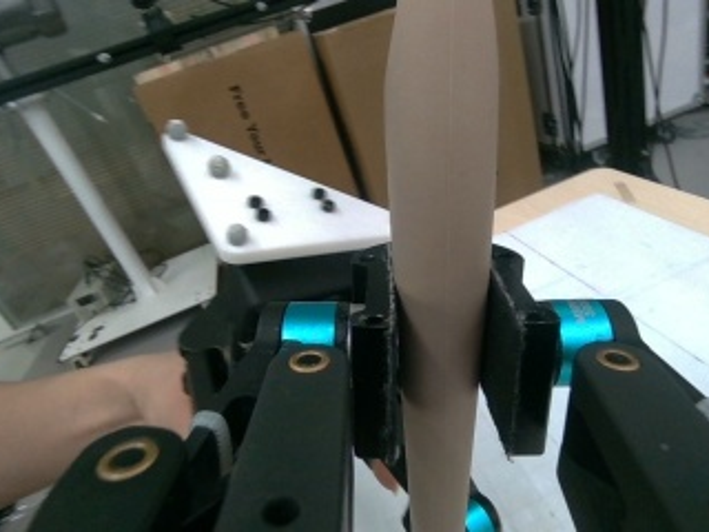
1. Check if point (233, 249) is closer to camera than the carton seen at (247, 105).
yes
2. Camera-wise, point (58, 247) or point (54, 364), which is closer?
point (54, 364)
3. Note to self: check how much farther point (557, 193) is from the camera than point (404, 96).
approximately 58.5 cm
